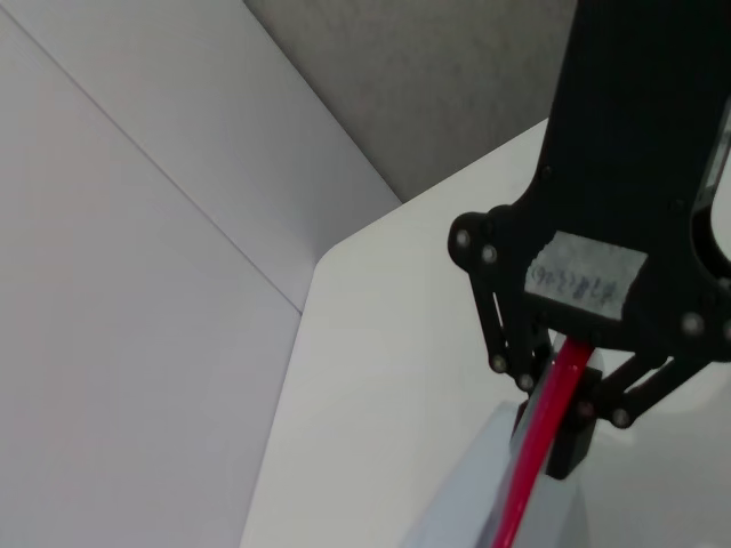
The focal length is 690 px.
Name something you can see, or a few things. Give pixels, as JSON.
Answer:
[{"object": "worn white sticker", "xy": [583, 277]}]

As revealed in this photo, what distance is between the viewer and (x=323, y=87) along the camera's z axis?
2.591 ft

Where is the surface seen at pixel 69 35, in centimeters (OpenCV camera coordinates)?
(-19.8, -16.6, 48.2)

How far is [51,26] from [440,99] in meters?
0.439

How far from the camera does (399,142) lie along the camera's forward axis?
82.8 cm

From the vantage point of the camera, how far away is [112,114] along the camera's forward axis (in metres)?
0.495

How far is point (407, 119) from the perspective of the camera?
31.82 inches

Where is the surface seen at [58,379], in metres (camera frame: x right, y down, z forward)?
(-0.164, 0.056, 0.386)

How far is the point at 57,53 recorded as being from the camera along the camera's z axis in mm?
469

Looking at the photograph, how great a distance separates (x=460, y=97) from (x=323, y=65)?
158 millimetres

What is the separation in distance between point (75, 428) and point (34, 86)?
21.8cm

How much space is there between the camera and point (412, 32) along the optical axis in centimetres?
74.7

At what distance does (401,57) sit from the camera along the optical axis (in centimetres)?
76.4

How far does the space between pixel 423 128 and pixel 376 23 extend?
0.132 meters

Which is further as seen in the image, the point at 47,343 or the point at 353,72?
the point at 353,72

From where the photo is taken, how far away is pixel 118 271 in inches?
17.68
